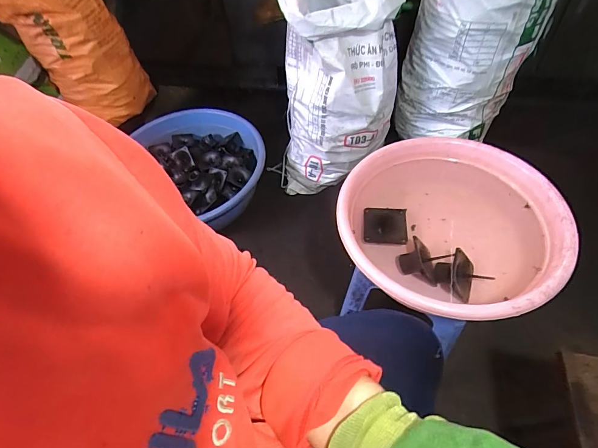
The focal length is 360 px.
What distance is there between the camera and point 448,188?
0.856 meters

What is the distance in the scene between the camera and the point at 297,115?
133.3 cm

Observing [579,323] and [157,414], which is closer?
[157,414]

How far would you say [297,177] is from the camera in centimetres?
149.5

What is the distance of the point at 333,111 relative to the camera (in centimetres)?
122.8

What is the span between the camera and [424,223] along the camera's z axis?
2.742ft

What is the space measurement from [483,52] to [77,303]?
1373 millimetres

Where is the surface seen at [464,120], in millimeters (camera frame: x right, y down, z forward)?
(621, -390, 1379)

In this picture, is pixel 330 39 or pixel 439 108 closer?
pixel 330 39

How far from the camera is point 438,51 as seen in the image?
123.2 cm

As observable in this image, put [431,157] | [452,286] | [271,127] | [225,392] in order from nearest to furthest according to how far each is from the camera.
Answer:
[225,392], [452,286], [431,157], [271,127]

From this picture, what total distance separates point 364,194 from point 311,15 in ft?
1.952

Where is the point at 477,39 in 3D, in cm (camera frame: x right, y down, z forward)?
(56.2, -58.1, 115.1)

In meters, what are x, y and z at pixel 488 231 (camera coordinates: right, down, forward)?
(0.411, 0.017, 0.804)

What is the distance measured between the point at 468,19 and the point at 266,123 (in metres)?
0.851

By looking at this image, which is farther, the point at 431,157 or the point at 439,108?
the point at 439,108

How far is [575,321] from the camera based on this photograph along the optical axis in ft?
4.131

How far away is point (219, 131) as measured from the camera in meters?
1.602

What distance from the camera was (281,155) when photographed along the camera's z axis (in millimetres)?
1587

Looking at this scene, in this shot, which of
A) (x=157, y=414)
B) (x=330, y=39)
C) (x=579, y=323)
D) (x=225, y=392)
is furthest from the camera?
(x=579, y=323)

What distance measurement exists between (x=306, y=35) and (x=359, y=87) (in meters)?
0.242

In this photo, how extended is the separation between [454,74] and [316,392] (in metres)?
1.274

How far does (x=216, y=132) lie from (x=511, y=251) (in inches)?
49.85
